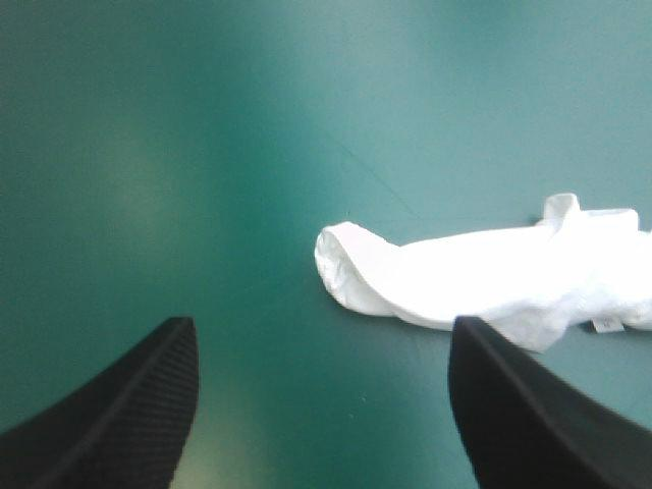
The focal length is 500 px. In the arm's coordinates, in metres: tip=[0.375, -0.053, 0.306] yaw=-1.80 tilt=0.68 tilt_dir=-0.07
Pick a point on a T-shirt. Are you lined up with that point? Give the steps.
T-shirt: pixel (489, 275)
Where the gripper would land if it went straight down: (372, 368)
Error right in the picture ≈ 0.079 m
Error up in the picture ≈ 0.054 m
Picture right, in the arm's axes = (cos(yaw), sin(yaw)) = (cos(-1.80), sin(-1.80)) = (-0.227, -0.974)
Picture up, in the arm's axes = (-sin(yaw), cos(yaw)) = (0.974, -0.227)
Move = error right * picture right + error up * picture up = 0.079 * (-0.227, -0.974) + 0.054 * (0.974, -0.227) = (0.035, -0.089) m
Target = tip + move = (0.375, -0.053) + (0.035, -0.089) = (0.410, -0.142) m
Length of the move = sqrt(0.035^2 + (-0.089)^2) = 0.096 m
Lined up (within 0.02 m)? 0.096 >= 0.02, so no
